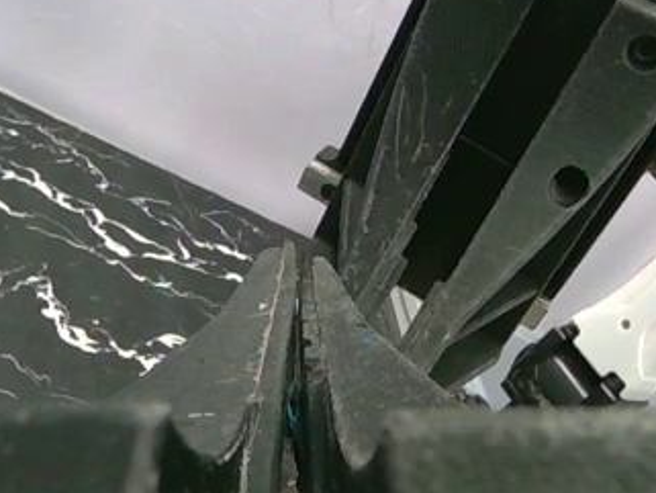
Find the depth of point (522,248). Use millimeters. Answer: 177 millimeters.
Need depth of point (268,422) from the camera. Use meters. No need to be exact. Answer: 0.08 meters.
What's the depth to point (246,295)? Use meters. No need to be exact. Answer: 0.12 meters.
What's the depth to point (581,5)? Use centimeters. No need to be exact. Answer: 18 centimeters.
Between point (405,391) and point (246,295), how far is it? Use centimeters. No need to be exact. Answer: 4 centimeters.
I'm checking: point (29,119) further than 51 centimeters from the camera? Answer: Yes.
